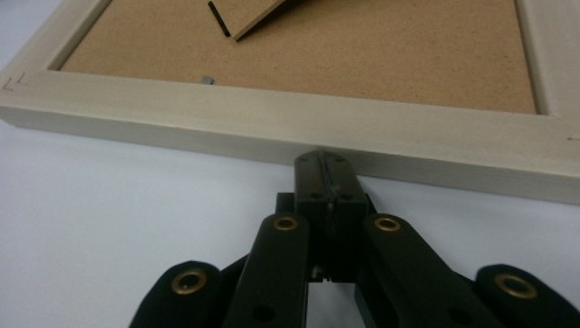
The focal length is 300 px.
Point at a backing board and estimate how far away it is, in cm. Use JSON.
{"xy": [356, 48], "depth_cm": 17.8}
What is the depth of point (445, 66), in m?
0.164
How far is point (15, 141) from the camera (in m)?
0.179
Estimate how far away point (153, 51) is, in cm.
19.3
